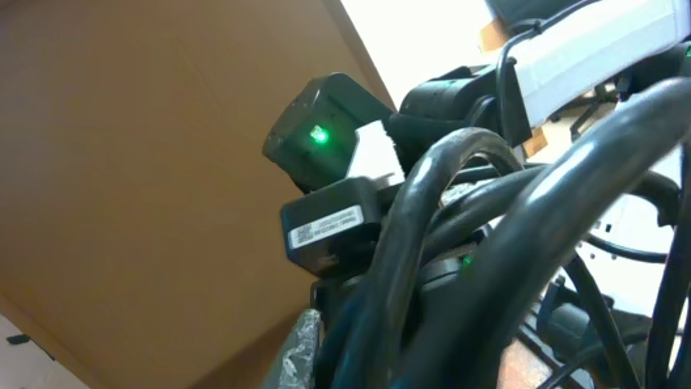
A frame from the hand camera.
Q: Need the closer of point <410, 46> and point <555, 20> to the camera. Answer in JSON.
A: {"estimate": "point <555, 20>"}
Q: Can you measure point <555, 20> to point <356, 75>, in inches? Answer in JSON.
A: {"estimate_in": 20.8}
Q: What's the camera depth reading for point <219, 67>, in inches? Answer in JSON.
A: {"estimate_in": 30.4}
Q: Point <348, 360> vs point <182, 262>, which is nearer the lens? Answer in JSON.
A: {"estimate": "point <348, 360>"}
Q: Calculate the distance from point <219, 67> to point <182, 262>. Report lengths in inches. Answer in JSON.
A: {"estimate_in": 15.7}
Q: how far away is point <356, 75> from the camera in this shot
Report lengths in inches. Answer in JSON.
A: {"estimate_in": 33.0}
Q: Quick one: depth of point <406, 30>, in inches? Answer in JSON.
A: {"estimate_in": 93.4}
